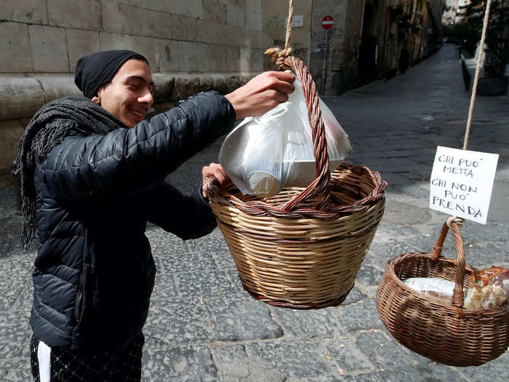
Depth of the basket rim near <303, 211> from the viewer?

Estimated at 1.48 meters.

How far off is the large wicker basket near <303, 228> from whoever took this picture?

That's 1.50 meters.

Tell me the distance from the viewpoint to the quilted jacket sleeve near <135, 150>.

Estimated at 1.42 meters.

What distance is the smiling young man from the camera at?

Around 1.70 meters.

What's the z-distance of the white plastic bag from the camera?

1.64 meters from the camera.

